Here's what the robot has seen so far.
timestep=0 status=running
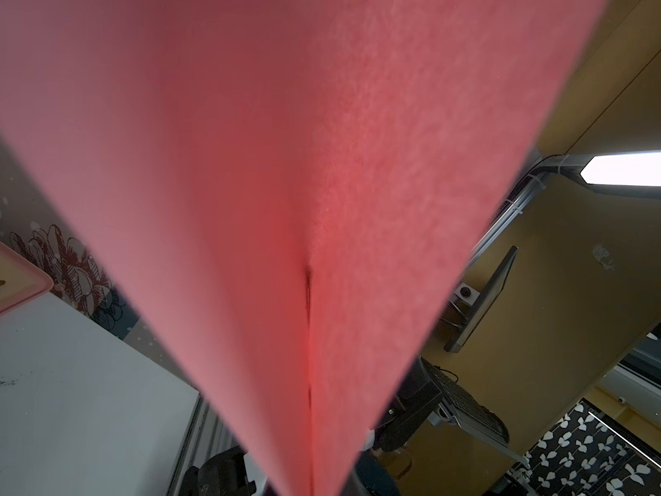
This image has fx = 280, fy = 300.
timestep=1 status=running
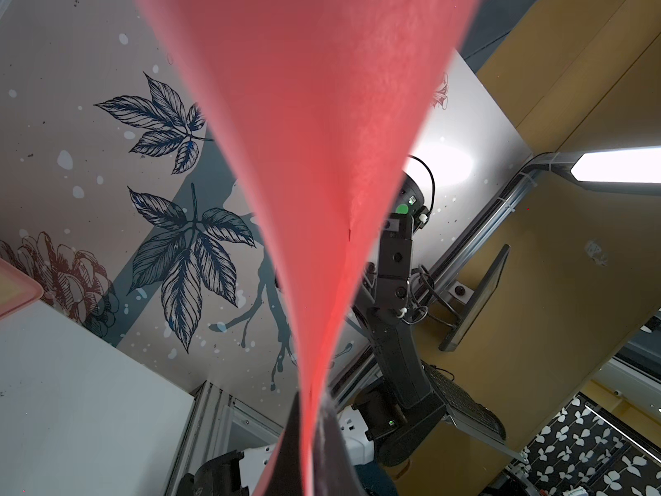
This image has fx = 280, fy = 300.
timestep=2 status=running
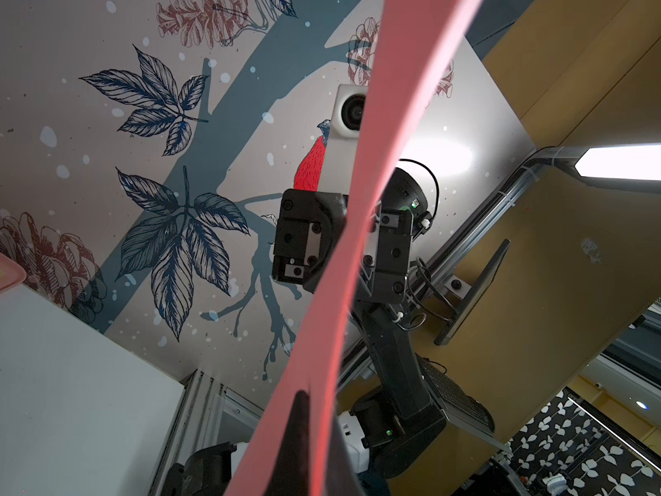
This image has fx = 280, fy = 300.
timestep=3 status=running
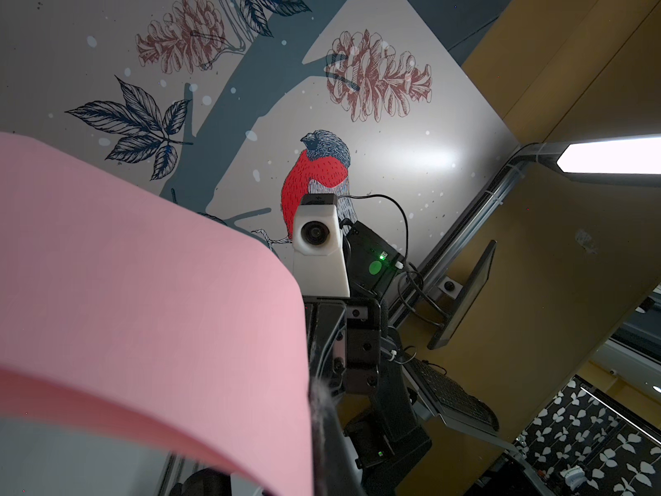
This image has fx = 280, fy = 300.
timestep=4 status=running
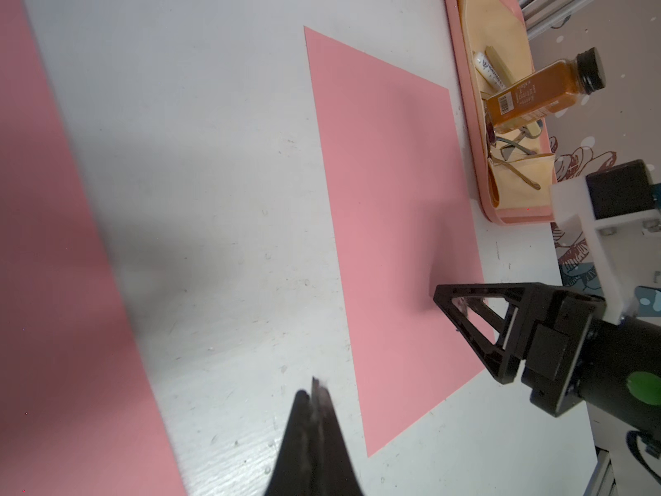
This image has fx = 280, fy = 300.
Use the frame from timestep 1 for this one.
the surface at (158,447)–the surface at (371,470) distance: 372 millimetres.
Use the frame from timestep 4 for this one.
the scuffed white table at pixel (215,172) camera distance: 152 millimetres.
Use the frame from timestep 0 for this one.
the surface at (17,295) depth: 460 millimetres.
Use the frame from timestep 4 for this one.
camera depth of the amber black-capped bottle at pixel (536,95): 344 millimetres.
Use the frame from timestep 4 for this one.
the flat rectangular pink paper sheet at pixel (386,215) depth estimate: 240 millimetres.
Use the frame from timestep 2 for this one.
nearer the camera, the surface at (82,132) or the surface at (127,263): The surface at (82,132).
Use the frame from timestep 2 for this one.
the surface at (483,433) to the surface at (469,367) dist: 279 millimetres.
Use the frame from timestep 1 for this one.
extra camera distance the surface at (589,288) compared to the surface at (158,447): 429 millimetres.
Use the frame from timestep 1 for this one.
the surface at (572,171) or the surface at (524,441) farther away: The surface at (524,441).
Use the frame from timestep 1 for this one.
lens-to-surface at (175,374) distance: 667 millimetres.
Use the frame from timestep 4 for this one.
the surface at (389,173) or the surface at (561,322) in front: The surface at (561,322).
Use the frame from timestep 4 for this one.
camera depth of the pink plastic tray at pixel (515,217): 379 millimetres.
